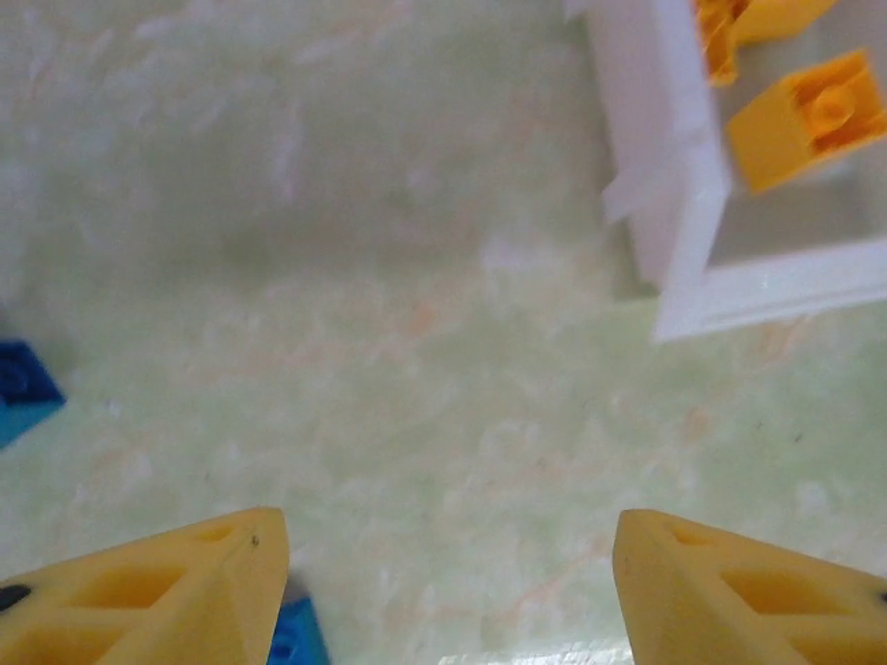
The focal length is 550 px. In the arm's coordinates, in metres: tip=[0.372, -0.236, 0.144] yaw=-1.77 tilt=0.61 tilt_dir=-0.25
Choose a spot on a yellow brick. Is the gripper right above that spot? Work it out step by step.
Yellow brick: pixel (812, 123)
Going straight down, the gripper lands at: (440, 436)
Offset right in the picture ≈ 0.128 m
Offset up in the picture ≈ 0.113 m
Picture right, in the arm's axes = (cos(yaw), sin(yaw)) = (cos(-1.77), sin(-1.77)) = (-0.198, -0.980)
Picture up, in the arm's axes = (-sin(yaw), cos(yaw)) = (0.980, -0.198)
Move = offset right · picture right + offset up · picture up = 0.128 · (-0.198, -0.980) + 0.113 · (0.980, -0.198) = (0.085, -0.148) m
New position = tip + move = (0.372, -0.236) + (0.085, -0.148) = (0.457, -0.384) m
Length of the move = √(0.085² + (-0.148)²) = 0.171 m
Lined up (within 0.02 m)? 0.171 ≥ 0.02, so no
